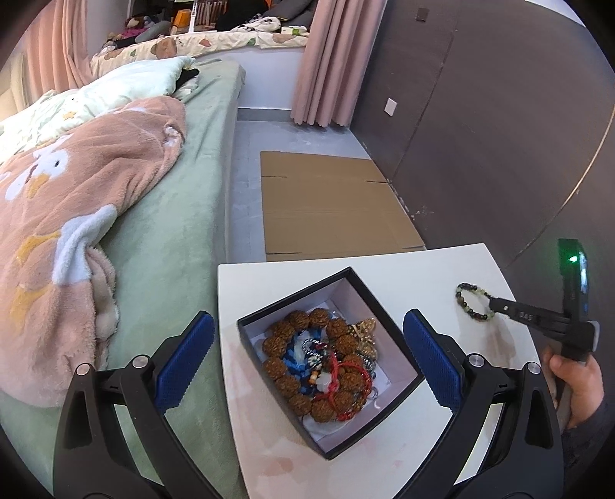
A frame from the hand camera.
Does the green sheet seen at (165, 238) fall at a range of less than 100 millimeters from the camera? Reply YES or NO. NO
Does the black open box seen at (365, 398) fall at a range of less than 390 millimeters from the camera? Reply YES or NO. YES
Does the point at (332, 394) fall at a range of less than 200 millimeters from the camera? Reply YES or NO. YES
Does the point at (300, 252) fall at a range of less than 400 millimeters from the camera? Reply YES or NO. NO
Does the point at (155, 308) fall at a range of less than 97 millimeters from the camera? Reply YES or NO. NO
